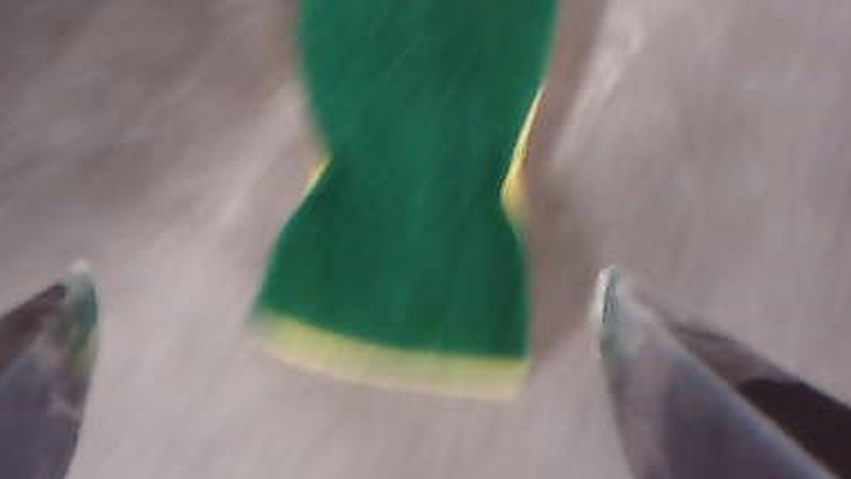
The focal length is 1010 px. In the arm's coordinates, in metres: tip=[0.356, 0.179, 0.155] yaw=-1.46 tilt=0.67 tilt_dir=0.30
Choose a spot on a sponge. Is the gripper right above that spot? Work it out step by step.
Sponge: pixel (395, 285)
Spot straight below the gripper: (415, 345)
Offset right in the image ~ -0.004 m
Offset up in the image ~ 0.015 m
Image right, in the arm's axes = (cos(yaw), sin(yaw)) = (cos(-1.46), sin(-1.46)) = (0.111, -0.994)
Image up, in the arm's axes = (-sin(yaw), cos(yaw)) = (0.994, 0.111)
Move = offset right * image right + offset up * image up = -0.004 * (0.111, -0.994) + 0.015 * (0.994, 0.111) = (0.014, 0.006) m
New position = tip + move = (0.356, 0.179) + (0.014, 0.006) = (0.370, 0.185) m
Distance to move = sqrt(0.014**2 + 0.006**2) = 0.015 m
Lined up (within 0.02 m)? 0.015 < 0.02, so yes
